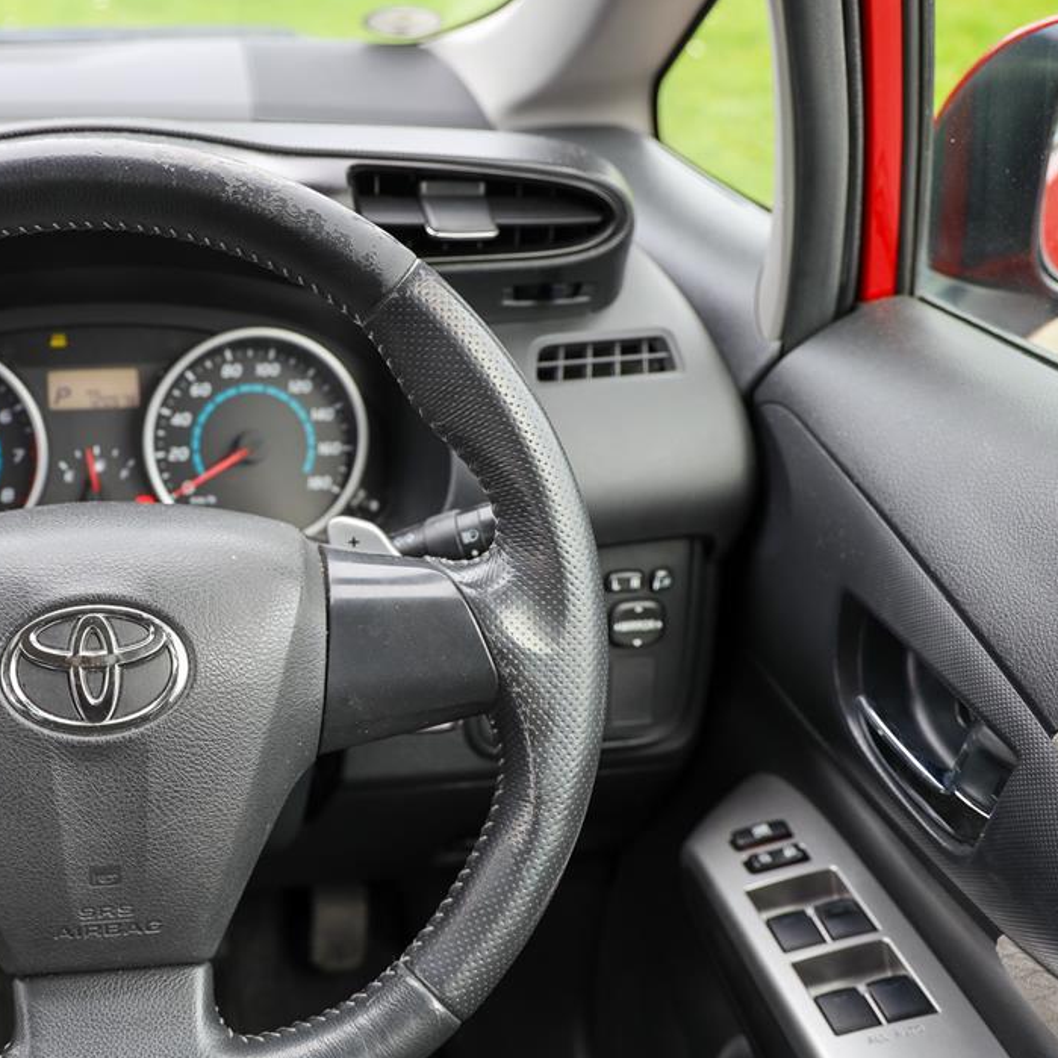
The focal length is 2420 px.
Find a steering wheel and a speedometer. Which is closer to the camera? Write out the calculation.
Steering wheel: at (82, 684), depth ≈ 88.7 cm
Speedometer: at (258, 427), depth ≈ 117.2 cm
Comparison: 88.7 < 117.2
Closer: steering wheel
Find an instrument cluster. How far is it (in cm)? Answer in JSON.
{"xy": [93, 426], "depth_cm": 118.2}
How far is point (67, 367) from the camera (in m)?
1.178
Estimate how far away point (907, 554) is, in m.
1.027
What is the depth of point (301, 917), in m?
1.417
